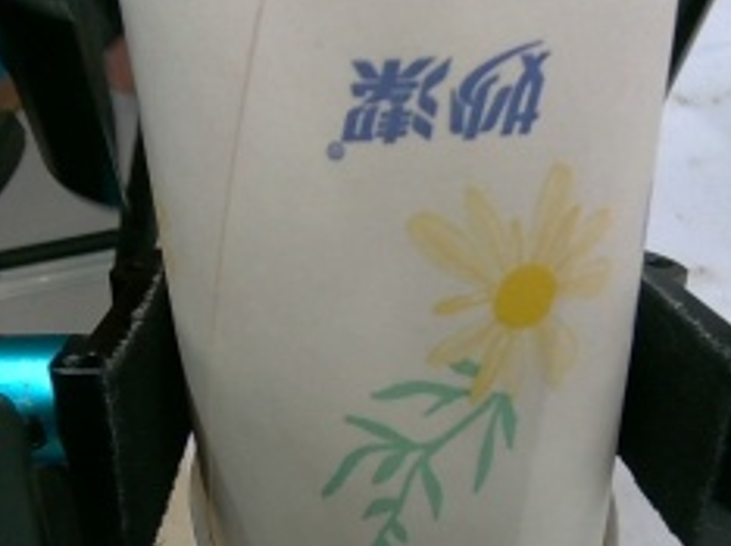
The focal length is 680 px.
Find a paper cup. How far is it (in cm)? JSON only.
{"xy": [398, 107], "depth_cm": 6.3}
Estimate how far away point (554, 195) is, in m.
0.069
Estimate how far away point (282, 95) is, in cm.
6.4
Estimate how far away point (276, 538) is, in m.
0.088
